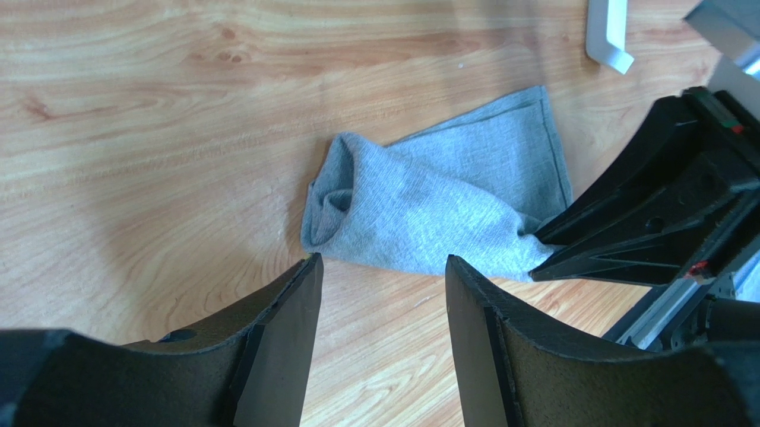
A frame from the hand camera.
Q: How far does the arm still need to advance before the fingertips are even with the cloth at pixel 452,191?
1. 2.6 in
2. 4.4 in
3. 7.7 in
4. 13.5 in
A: 1
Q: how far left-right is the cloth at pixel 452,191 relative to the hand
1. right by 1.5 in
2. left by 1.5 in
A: 1
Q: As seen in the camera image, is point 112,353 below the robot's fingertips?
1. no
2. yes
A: 2
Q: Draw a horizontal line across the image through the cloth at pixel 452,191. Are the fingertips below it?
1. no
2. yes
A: 2
